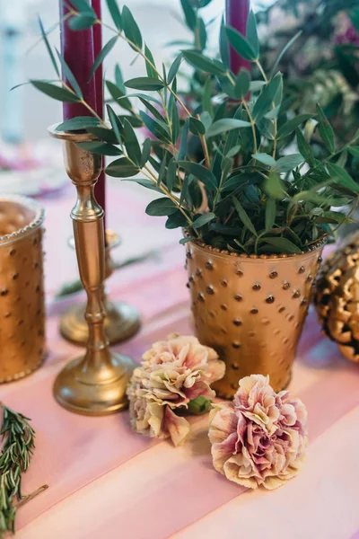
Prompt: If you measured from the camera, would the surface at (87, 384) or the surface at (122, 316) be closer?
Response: the surface at (87, 384)

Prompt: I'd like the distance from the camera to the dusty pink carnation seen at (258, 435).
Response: about 19.3 in

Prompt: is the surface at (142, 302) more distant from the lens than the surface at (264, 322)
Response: yes

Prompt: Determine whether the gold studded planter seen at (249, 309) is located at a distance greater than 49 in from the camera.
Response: no

